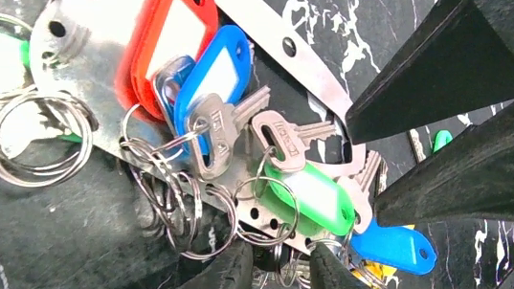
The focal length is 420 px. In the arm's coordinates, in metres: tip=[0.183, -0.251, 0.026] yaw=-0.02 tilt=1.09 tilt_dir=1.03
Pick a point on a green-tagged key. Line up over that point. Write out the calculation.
Green-tagged key: at (324, 201)
Spot straight below the gripper: (274, 248)
Gap right in the image: about 0.014 m
Gap up in the image: about 0.017 m
Image right, in the arm's axes = (cos(yaw), sin(yaw)) = (cos(-0.02), sin(-0.02)) = (1.000, -0.020)
Image up, in the arm's axes = (-sin(yaw), cos(yaw)) = (0.020, 1.000)
Move = gap right * image right + gap up * image up = 0.014 * (1.000, -0.020) + 0.017 * (0.020, 1.000) = (0.014, 0.017) m
New position = tip + move = (0.183, -0.251) + (0.014, 0.017) = (0.197, -0.234) m
Distance to move = sqrt(0.014^2 + 0.017^2) = 0.022 m
Already lined up (within 0.02 m)? 0.022 >= 0.02, so no
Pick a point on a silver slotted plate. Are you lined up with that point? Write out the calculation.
Silver slotted plate: at (105, 13)
Spot straight below the gripper: (274, 248)
Gap right in the image: about -0.059 m
Gap up in the image: about 0.069 m
Image right, in the arm's axes = (cos(yaw), sin(yaw)) = (cos(-0.02), sin(-0.02)) = (1.000, -0.020)
Image up, in the arm's axes = (-sin(yaw), cos(yaw)) = (0.020, 1.000)
Move = gap right * image right + gap up * image up = -0.059 * (1.000, -0.020) + 0.069 * (0.020, 1.000) = (-0.058, 0.070) m
New position = tip + move = (0.183, -0.251) + (-0.058, 0.070) = (0.125, -0.181) m
Distance to move = sqrt((-0.058)^2 + 0.070^2) = 0.091 m
Lined up (within 0.02 m)? 0.091 >= 0.02, so no
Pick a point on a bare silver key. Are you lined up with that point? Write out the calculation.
Bare silver key: at (291, 136)
Spot straight below the gripper: (274, 248)
Gap right in the image: about 0.000 m
Gap up in the image: about 0.040 m
Image right, in the arm's axes = (cos(yaw), sin(yaw)) = (cos(-0.02), sin(-0.02)) = (1.000, -0.020)
Image up, in the arm's axes = (-sin(yaw), cos(yaw)) = (0.020, 1.000)
Move = gap right * image right + gap up * image up = 0.000 * (1.000, -0.020) + 0.040 * (0.020, 1.000) = (0.001, 0.040) m
New position = tip + move = (0.183, -0.251) + (0.001, 0.040) = (0.184, -0.211) m
Distance to move = sqrt(0.001^2 + 0.040^2) = 0.040 m
Lined up (within 0.02 m)? 0.040 >= 0.02, so no
